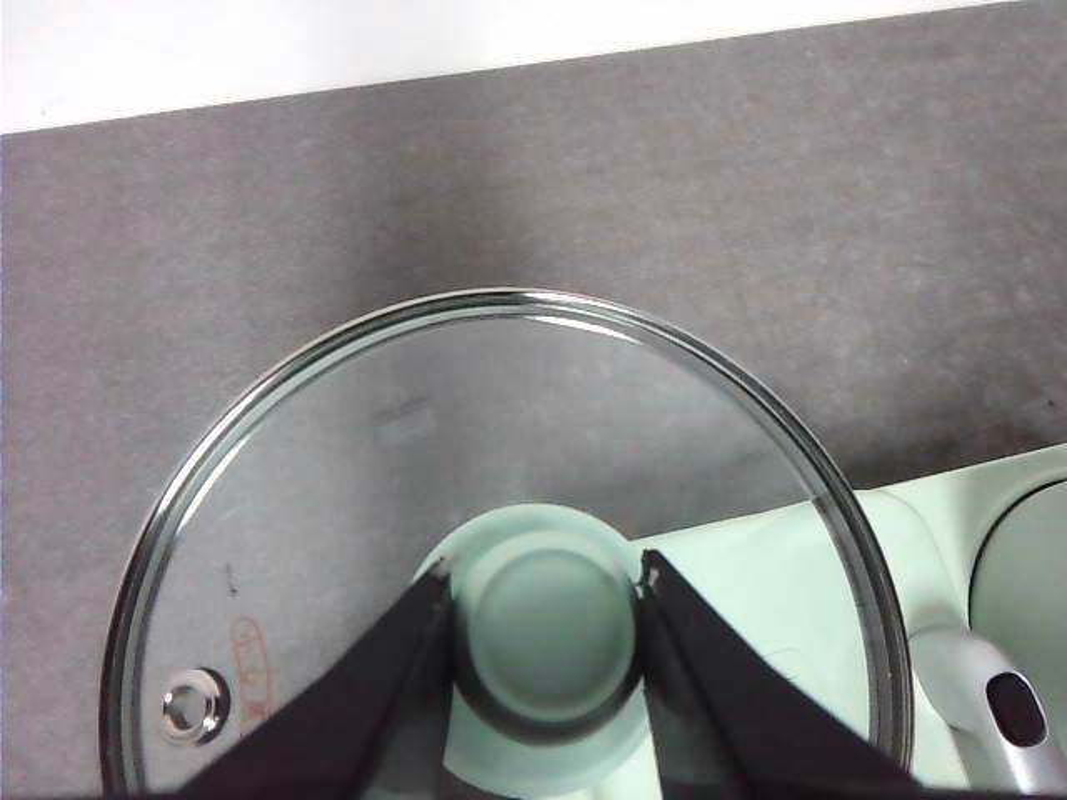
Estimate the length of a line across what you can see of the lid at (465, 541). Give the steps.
Actual size ≈ 15.0 cm
Edge pixels: (140, 541), (872, 541)
Apparent size = 872 - 140 = 732 px
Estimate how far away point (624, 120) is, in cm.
47.8
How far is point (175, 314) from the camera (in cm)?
41.0
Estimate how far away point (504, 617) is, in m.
0.10
